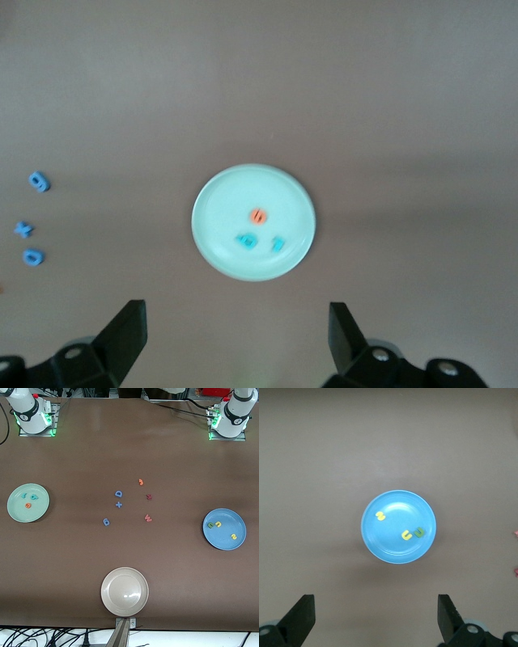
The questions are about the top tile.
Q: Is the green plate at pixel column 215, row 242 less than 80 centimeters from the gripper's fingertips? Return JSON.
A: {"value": true}
